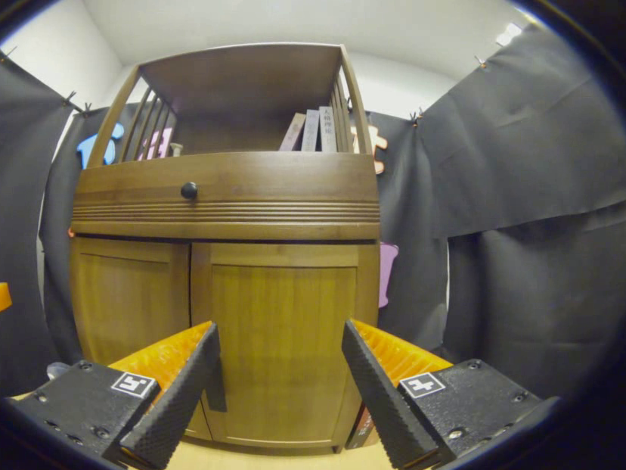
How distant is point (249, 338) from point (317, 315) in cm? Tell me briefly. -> About 10.3 centimetres.
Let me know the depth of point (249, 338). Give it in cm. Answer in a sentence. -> That's 31.0 centimetres.
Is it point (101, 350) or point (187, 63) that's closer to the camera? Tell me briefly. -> Point (101, 350).
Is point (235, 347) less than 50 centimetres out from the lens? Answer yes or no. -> yes
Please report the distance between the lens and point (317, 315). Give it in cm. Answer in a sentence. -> The camera is 32.3 centimetres from point (317, 315).
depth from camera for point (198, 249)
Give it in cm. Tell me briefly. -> Approximately 31.4 centimetres.
